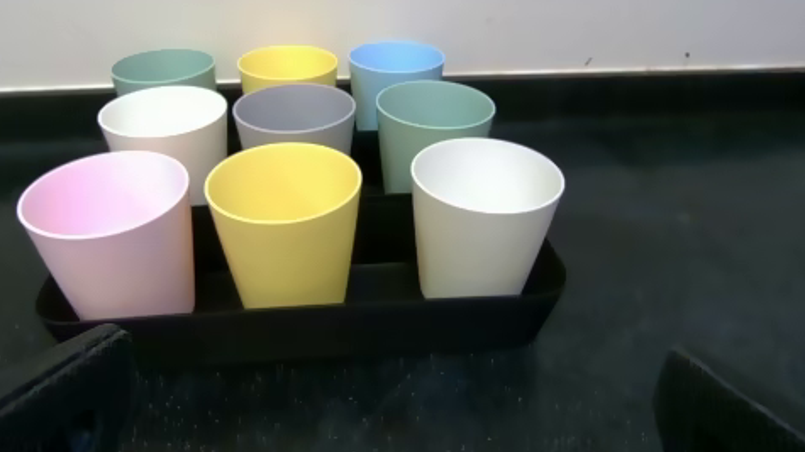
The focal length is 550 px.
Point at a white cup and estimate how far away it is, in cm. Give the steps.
Position in the image: (488, 185)
Endpoints: (486, 138), (491, 294)
Size in the image = sqrt((491 - 486)^2 + (294 - 138)^2) = 156 px
Physical size ≈ 8.2 cm
Depth = focal length * physical size / size in the image = 550 * 8.2 / 156 = 28.9 cm
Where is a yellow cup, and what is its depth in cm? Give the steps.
Position in the image: (282, 188)
Endpoints: (283, 143), (283, 305)
Size in the image = 305 - 143 = 162 px
Physical size ≈ 8.5 cm
Depth = focal length * physical size / size in the image = 550 * 8.5 / 162 = 28.9 cm
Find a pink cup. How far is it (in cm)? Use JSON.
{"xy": [104, 209], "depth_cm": 28.1}
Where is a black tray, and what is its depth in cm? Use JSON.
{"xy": [387, 320], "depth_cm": 27.7}
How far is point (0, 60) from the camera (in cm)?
44.1
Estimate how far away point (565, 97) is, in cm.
49.4
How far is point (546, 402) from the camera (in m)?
0.27
